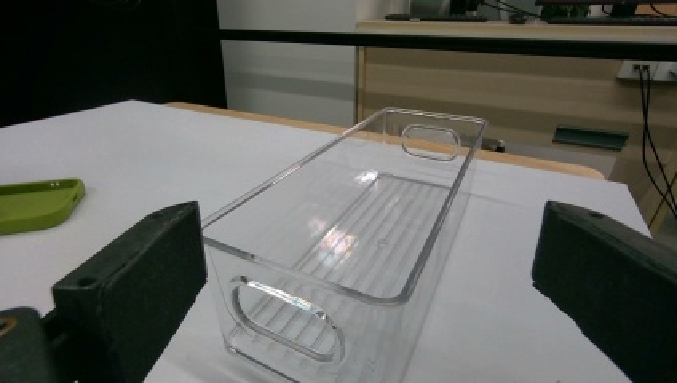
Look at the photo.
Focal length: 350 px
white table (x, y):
(126,150)
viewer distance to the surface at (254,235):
19 cm.
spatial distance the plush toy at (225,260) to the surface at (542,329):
Not in view.
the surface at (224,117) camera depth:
58 cm.
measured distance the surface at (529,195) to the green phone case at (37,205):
46 cm.
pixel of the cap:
Cap not visible.
